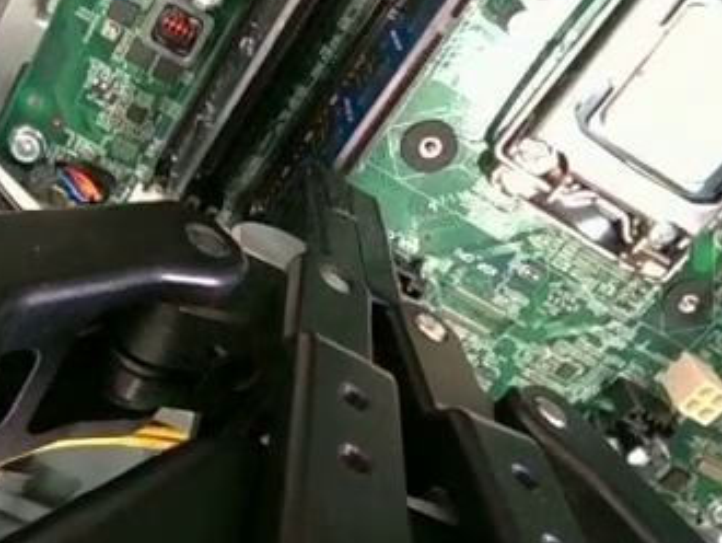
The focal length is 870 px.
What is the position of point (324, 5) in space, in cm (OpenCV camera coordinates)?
(-0.7, -5.1, 16.6)

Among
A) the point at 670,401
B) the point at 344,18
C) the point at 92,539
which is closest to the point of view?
the point at 92,539

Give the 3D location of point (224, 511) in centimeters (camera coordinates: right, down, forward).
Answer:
(-1.3, 2.2, 8.0)

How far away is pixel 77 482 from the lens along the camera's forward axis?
0.784 feet

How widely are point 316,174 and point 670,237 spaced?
3.41 inches

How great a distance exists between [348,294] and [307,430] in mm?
39

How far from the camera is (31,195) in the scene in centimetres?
17.9

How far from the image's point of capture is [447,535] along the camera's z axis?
93 millimetres

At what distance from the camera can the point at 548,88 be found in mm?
181

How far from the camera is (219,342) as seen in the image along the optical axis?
0.113 metres

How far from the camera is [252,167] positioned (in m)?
0.181

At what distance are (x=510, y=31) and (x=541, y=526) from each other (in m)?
0.113

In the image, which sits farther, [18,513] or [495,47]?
[18,513]

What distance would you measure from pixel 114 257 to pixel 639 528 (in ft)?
0.236

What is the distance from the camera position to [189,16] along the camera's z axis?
0.161m

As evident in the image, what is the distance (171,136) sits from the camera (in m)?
0.178

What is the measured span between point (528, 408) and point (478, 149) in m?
0.079

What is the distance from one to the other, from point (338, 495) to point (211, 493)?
0.012m

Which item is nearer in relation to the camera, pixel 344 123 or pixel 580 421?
pixel 580 421

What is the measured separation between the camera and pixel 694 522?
25.1 centimetres

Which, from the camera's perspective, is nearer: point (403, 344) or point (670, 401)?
point (403, 344)

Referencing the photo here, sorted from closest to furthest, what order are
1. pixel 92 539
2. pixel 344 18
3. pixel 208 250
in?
pixel 92 539
pixel 208 250
pixel 344 18

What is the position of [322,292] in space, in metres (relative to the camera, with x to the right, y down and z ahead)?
(-0.005, 0.003, 0.118)
